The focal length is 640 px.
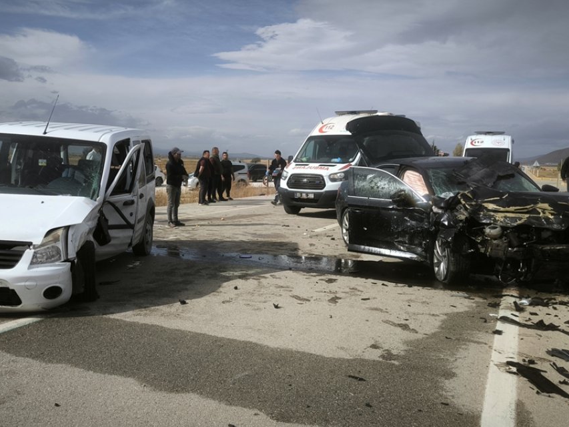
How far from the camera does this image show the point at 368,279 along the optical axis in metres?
8.42

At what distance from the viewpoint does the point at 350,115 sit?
17284mm

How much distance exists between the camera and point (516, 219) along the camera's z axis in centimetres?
714

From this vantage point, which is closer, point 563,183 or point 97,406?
point 97,406

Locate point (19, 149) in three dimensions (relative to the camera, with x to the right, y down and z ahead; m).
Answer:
(-3.14, -0.76, 7.39)

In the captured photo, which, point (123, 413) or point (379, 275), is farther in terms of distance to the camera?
point (379, 275)

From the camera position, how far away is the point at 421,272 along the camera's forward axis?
351 inches

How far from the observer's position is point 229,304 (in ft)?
22.1

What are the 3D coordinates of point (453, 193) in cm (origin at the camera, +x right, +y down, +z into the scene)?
(216, -25, 831)

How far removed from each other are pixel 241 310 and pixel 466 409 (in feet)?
9.54

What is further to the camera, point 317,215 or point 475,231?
point 317,215

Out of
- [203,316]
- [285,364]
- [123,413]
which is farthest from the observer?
[203,316]

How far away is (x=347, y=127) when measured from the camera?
15237 millimetres

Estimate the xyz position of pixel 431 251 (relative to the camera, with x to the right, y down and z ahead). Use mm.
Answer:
(1861, 479, 8215)

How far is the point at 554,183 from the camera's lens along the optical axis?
46955mm

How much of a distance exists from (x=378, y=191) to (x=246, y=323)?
3849mm

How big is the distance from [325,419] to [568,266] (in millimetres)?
4353

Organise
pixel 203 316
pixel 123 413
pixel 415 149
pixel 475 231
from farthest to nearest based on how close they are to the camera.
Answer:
pixel 415 149, pixel 475 231, pixel 203 316, pixel 123 413

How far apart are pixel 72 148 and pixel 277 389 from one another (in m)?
4.56

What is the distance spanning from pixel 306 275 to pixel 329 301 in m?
1.44

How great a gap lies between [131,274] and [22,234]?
8.45ft

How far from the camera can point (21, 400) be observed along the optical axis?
3967 mm

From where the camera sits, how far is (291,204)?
54.3ft
